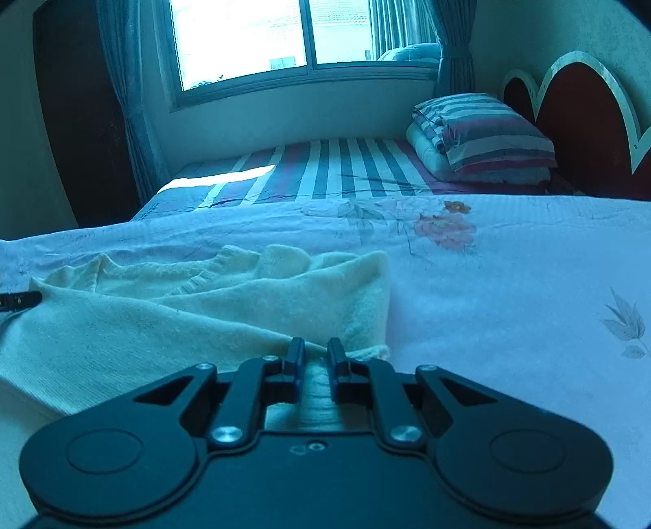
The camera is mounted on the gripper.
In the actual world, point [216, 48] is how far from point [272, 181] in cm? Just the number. 113
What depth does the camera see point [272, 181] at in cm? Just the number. 124
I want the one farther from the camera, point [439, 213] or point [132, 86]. point [132, 86]
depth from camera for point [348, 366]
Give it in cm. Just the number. 10
